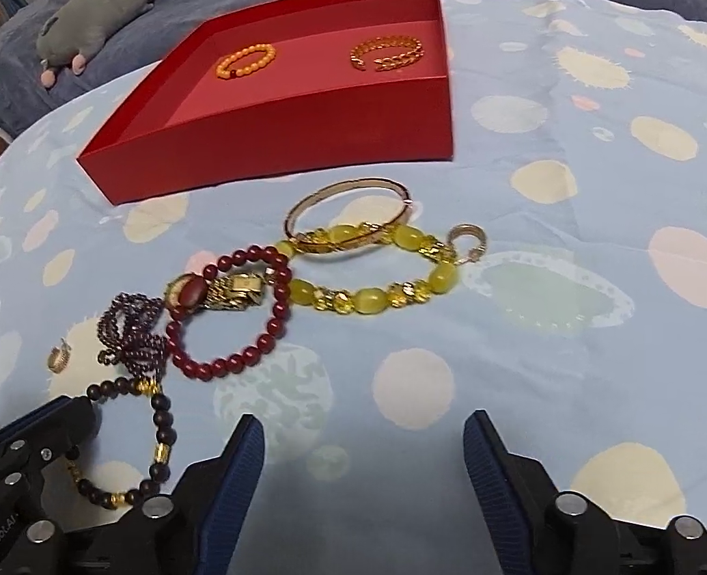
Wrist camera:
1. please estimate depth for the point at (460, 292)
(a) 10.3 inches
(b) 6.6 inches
(b)
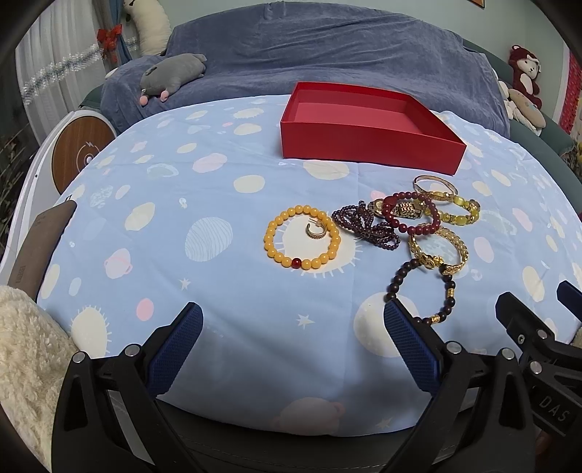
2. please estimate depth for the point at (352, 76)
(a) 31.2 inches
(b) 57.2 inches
(a)
